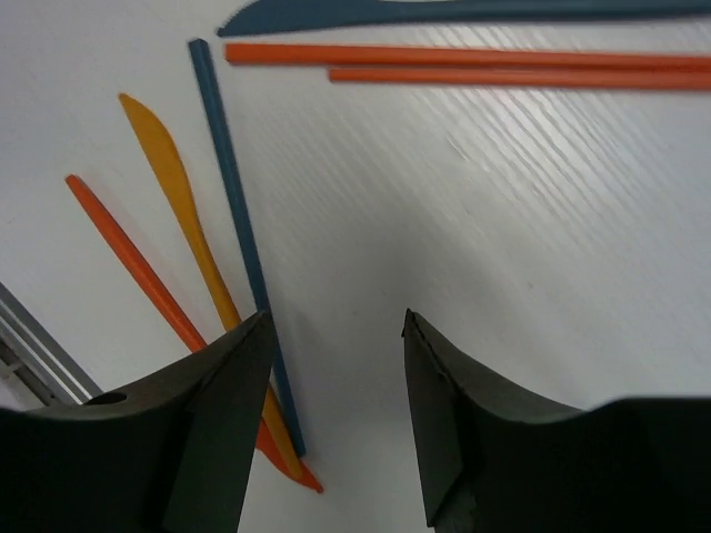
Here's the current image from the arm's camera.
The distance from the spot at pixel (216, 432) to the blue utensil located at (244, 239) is 11 centimetres.
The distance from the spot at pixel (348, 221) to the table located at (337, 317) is 4 centimetres.
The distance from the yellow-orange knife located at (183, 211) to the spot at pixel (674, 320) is 20 centimetres.
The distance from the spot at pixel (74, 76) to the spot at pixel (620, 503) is 23 centimetres.
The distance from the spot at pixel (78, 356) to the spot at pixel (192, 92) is 15 centimetres.
